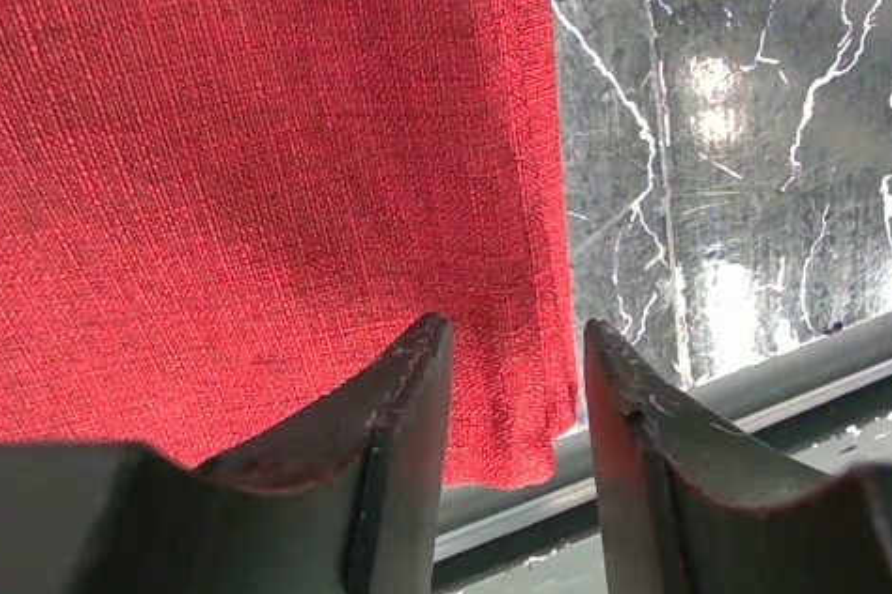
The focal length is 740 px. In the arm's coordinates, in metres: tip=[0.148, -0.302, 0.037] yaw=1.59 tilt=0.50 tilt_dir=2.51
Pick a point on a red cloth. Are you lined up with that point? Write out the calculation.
Red cloth: at (241, 104)
Where the gripper would land: (505, 308)
Error right in the picture ≈ -0.047 m
Error up in the picture ≈ 0.047 m
Picture right, in the arm's axes = (cos(yaw), sin(yaw)) = (cos(1.59), sin(1.59)) = (-0.019, 1.000)
Picture up, in the arm's axes = (-sin(yaw), cos(yaw)) = (-1.000, -0.019)
Move = error right × picture right + error up × picture up = -0.047 × (-0.019, 1.000) + 0.047 × (-1.000, -0.019) = (-0.046, -0.048) m
Goal = tip + move = (0.148, -0.302) + (-0.046, -0.048) = (0.102, -0.350) m
Distance to move = √((-0.046)² + (-0.048)²) = 0.066 m
Lined up (within 0.02 m)? 0.066 ≥ 0.02, so no
